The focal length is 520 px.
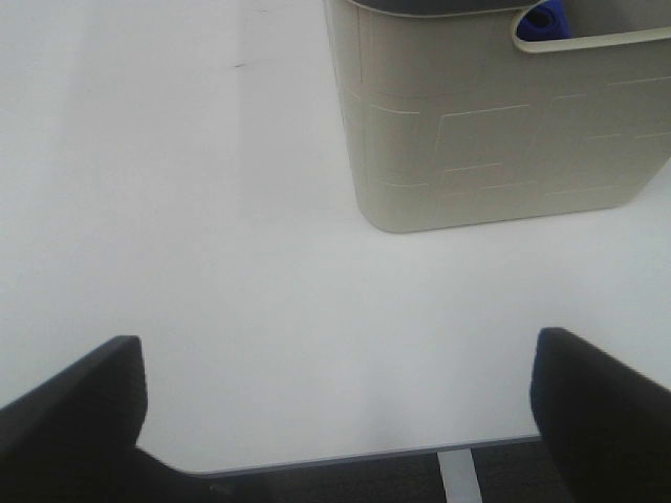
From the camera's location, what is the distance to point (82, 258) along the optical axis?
395 mm

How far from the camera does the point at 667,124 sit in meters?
0.315

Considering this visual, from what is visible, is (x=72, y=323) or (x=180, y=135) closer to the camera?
(x=72, y=323)

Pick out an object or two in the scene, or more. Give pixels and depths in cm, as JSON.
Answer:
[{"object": "folded towel", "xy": [545, 19], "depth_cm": 39.5}]

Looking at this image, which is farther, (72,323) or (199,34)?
(199,34)

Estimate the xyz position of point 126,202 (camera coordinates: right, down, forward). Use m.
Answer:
(-0.167, -0.025, 0.421)

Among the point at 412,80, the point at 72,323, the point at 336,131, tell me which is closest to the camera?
the point at 412,80

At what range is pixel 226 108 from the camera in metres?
0.477

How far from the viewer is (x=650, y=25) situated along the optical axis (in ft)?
1.190

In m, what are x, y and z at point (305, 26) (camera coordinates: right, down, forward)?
(-0.031, -0.211, 0.538)

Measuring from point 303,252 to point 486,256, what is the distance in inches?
5.35

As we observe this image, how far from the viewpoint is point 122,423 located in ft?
0.351

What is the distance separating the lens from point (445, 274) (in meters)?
0.380

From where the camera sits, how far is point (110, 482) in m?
0.103

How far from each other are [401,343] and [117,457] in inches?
10.37

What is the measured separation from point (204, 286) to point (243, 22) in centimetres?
30.5

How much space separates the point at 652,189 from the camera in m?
0.417

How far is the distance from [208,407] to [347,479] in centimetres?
9.7
